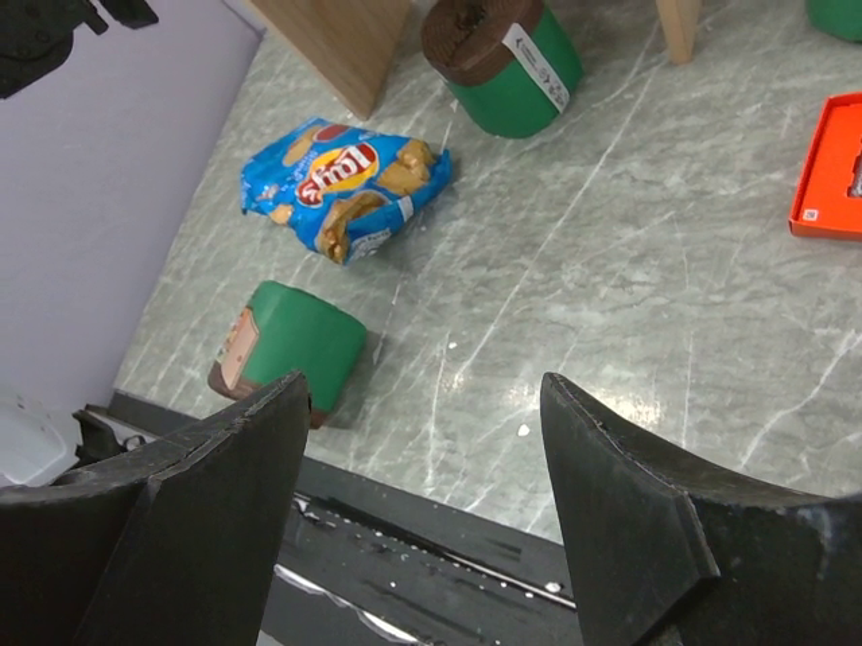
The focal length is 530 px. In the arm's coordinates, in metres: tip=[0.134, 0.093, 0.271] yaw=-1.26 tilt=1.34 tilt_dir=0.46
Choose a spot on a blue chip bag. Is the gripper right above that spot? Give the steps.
Blue chip bag: pixel (345, 185)
Where the gripper would land: (651, 485)
Gap right in the image ≈ -0.244 m
Gap up in the image ≈ 0.312 m
Image right, in the arm's axes = (cos(yaw), sin(yaw)) = (cos(-1.26), sin(-1.26)) = (0.306, -0.952)
Image up, in the arm's axes = (-sin(yaw), cos(yaw)) = (0.952, 0.306)
Move = gap right × image right + gap up × image up = -0.244 × (0.306, -0.952) + 0.312 × (0.952, 0.306) = (0.222, 0.328) m
Target = tip + move = (0.134, 0.093) + (0.222, 0.328) = (0.356, 0.421) m
Distance to move = √(0.222² + 0.328²) = 0.396 m
Lined up (within 0.02 m)? 0.396 ≥ 0.02, so no
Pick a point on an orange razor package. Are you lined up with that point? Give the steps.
Orange razor package: pixel (827, 205)
Where the gripper would land: (651, 485)
Gap right in the image ≈ 0.141 m
Gap up in the image ≈ 0.166 m
Image right, in the arm's axes = (cos(yaw), sin(yaw)) = (cos(-1.26), sin(-1.26)) = (0.306, -0.952)
Image up, in the arm's axes = (-sin(yaw), cos(yaw)) = (0.952, 0.306)
Move = gap right × image right + gap up × image up = 0.141 × (0.306, -0.952) + 0.166 × (0.952, 0.306) = (0.201, -0.083) m
Target = tip + move = (0.134, 0.093) + (0.201, -0.083) = (0.335, 0.010) m
Distance to move = √(0.201² + (-0.083)²) = 0.217 m
Lined up (within 0.02 m)? 0.217 ≥ 0.02, so no
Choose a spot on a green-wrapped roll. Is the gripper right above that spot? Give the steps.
Green-wrapped roll: pixel (504, 57)
Where the gripper would land: (651, 485)
Gap right in the image ≈ -0.044 m
Gap up in the image ≈ 0.341 m
Image right, in the arm's axes = (cos(yaw), sin(yaw)) = (cos(-1.26), sin(-1.26)) = (0.306, -0.952)
Image up, in the arm's axes = (-sin(yaw), cos(yaw)) = (0.952, 0.306)
Move = gap right × image right + gap up × image up = -0.044 × (0.306, -0.952) + 0.341 × (0.952, 0.306) = (0.311, 0.146) m
Target = tip + move = (0.134, 0.093) + (0.311, 0.146) = (0.445, 0.239) m
Distance to move = √(0.311² + 0.146²) = 0.344 m
Lined up (within 0.02 m)? 0.344 ≥ 0.02, so no
